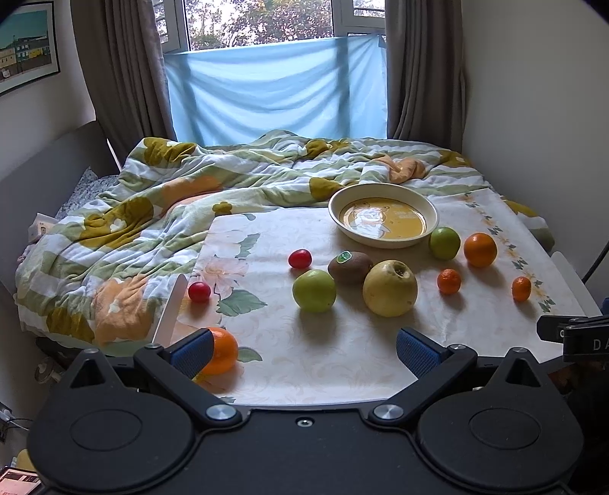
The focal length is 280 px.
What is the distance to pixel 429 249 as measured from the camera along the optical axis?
0.439m

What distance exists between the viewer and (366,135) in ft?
5.273

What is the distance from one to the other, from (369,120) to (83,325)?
175.1 cm

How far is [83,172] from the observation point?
3.567 ft

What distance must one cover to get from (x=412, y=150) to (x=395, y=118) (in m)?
0.324

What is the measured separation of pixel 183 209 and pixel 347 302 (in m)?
0.737

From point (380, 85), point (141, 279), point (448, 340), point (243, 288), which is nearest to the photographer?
point (448, 340)

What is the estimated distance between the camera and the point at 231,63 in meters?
1.269

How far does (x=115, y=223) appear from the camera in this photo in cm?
87.2

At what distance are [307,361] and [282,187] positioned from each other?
726 mm

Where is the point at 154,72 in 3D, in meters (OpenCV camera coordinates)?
(-0.791, -1.019, 1.079)

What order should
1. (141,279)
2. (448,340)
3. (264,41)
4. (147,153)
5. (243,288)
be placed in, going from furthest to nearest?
(264,41) → (147,153) → (141,279) → (243,288) → (448,340)

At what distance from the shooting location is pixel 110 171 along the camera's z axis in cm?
130.8

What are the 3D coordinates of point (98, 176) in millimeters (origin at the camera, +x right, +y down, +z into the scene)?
(-1142, -495, 1204)

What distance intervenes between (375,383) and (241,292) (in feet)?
0.726

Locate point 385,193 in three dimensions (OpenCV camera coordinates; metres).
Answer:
(0.163, -0.148, 0.549)

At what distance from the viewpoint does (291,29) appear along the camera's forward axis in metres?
1.174

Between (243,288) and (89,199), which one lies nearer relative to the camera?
(243,288)

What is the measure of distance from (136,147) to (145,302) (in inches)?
31.55

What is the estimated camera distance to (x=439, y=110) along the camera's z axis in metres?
1.314

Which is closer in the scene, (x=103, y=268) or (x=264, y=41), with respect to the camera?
(x=103, y=268)

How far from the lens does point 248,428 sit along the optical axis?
5.7cm
